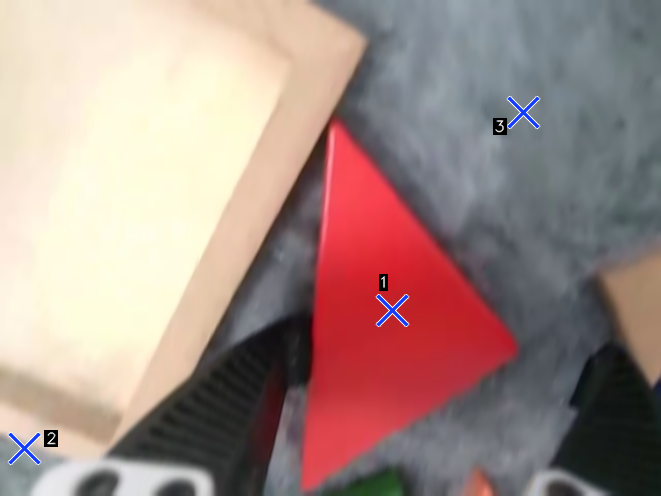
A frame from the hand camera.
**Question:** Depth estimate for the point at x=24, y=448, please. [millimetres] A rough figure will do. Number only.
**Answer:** 131

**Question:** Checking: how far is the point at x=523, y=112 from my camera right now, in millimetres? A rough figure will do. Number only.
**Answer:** 97

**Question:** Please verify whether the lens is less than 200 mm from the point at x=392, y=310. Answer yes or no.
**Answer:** yes

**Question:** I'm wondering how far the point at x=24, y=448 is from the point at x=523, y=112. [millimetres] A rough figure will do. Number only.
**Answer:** 156

